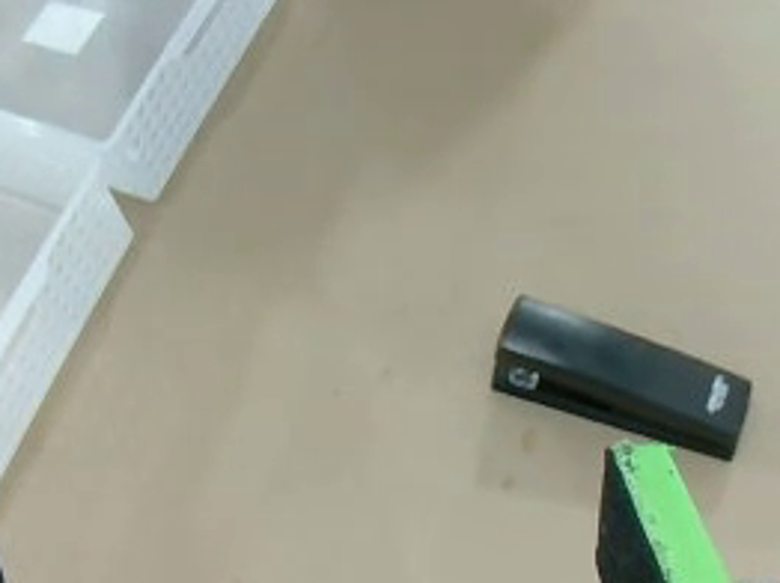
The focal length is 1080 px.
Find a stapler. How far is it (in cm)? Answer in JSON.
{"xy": [617, 376], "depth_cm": 45.4}
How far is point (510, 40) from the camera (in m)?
0.61
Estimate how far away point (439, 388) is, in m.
0.52
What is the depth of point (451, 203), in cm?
56.3
